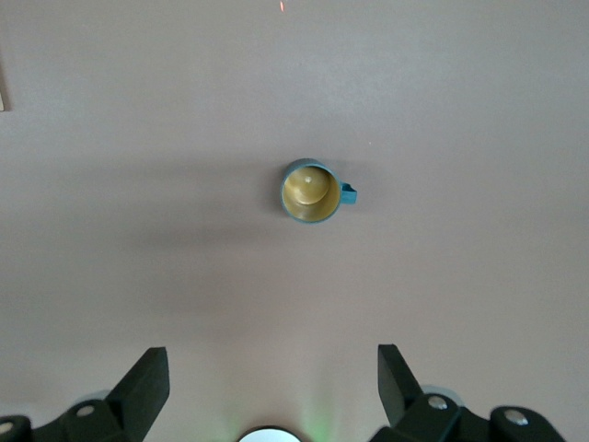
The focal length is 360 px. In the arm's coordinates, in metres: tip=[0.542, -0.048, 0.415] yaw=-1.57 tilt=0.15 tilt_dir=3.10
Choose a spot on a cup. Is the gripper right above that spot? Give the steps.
Cup: at (314, 192)
Where the gripper would land: (288, 190)
Offset right in the image: about 0.040 m
Offset up in the image: about -0.004 m
Image right, in the arm's axes = (cos(yaw), sin(yaw)) = (cos(-1.57), sin(-1.57)) = (0.001, -1.000)
Image up, in the arm's axes = (-sin(yaw), cos(yaw)) = (1.000, 0.001)
Move = offset right * image right + offset up * image up = 0.040 * (0.001, -1.000) + (-0.004) * (1.000, 0.001) = (-0.004, -0.040) m
New position = tip + move = (0.542, -0.048) + (-0.004, -0.040) = (0.538, -0.088) m
Length of the move = sqrt((-0.004)^2 + (-0.040)^2) = 0.040 m
Lined up (within 0.02 m)? 0.040 >= 0.02, so no
